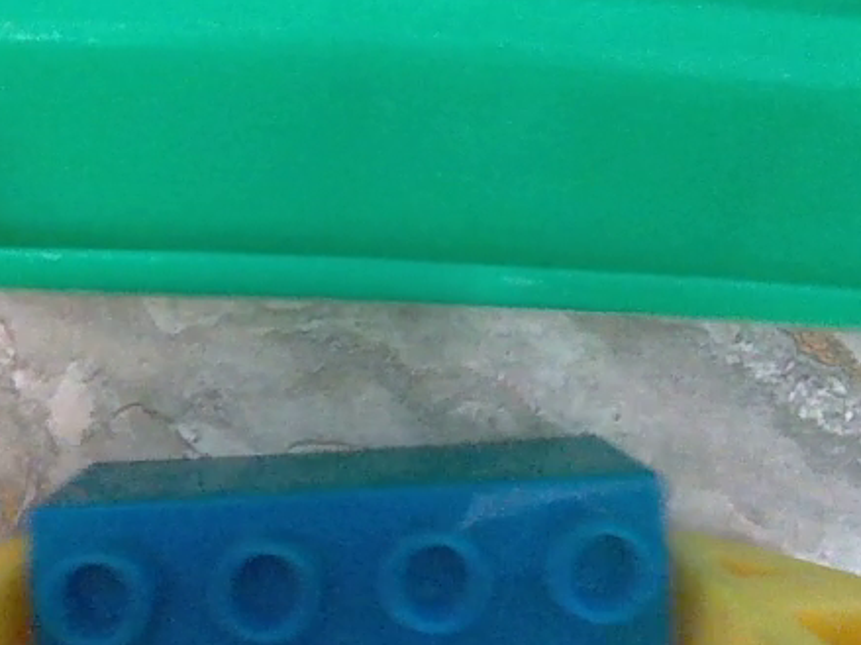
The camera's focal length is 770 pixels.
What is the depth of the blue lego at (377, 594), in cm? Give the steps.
Actual size ≈ 6.0 cm
Edge pixels: (34, 594), (667, 594)
Apparent size = 667 − 34 = 633 px
Depth = focal length × actual size / apparent size = 770 × 6.0 / 633 = 7.3 cm
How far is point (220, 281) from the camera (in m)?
0.062
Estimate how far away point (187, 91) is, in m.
0.051
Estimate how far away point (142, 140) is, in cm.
5.4
